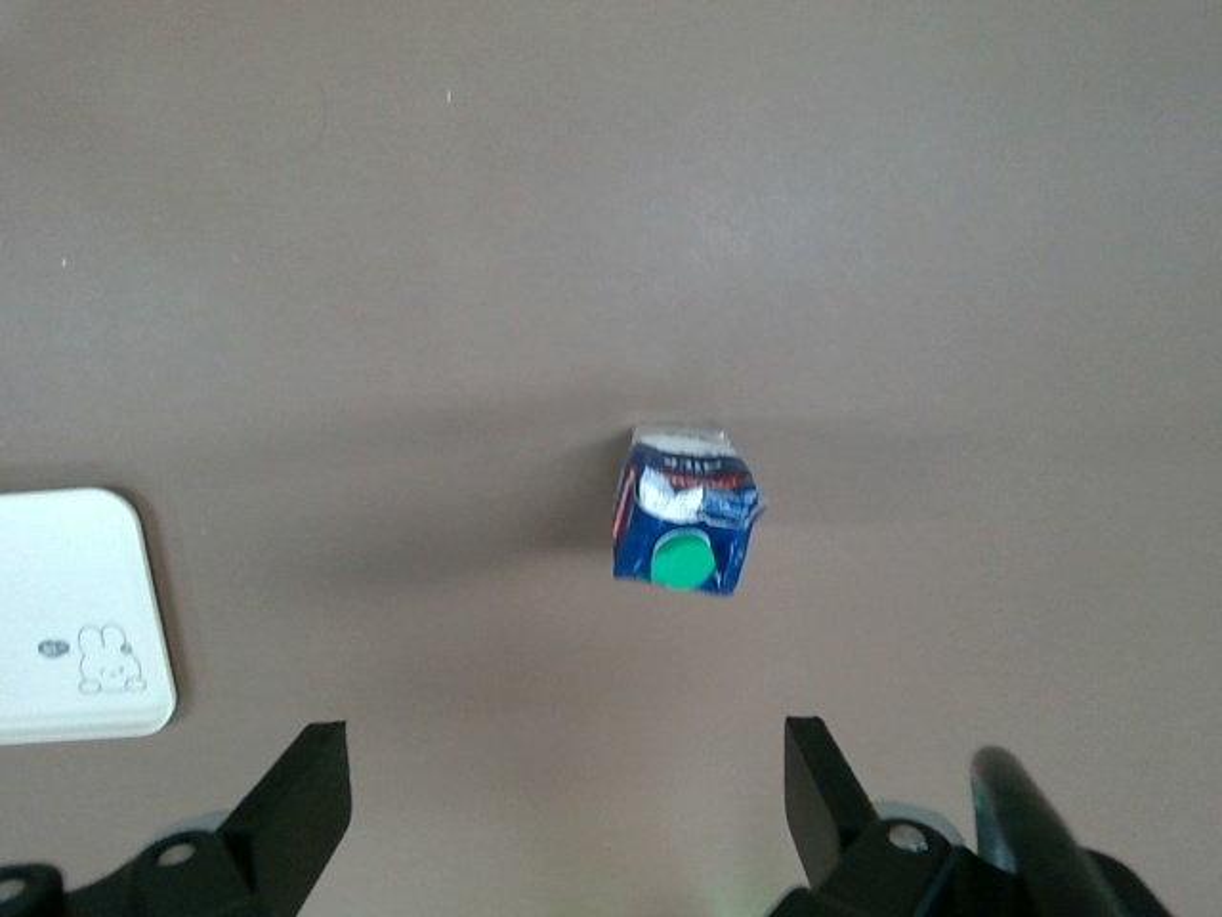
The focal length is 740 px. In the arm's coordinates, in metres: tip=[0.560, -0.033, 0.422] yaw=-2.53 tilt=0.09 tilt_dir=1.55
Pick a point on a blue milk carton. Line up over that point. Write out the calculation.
Blue milk carton: pixel (690, 505)
Going straight down, the gripper lands at: (625, 435)
Offset right in the image ≈ 0.040 m
Offset up in the image ≈ -0.006 m
Image right, in the arm's axes = (cos(yaw), sin(yaw)) = (cos(-2.53), sin(-2.53)) = (-0.819, -0.574)
Image up, in the arm's axes = (-sin(yaw), cos(yaw)) = (0.574, -0.819)
Move = offset right × image right + offset up × image up = 0.040 × (-0.819, -0.574) + (-0.006) × (0.574, -0.819) = (-0.036, -0.018) m
New position = tip + move = (0.560, -0.033) + (-0.036, -0.018) = (0.524, -0.051) m
Length of the move = √((-0.036)² + (-0.018)²) = 0.040 m
Lined up before the move (within 0.02 m)? 0.040 ≥ 0.02, so no
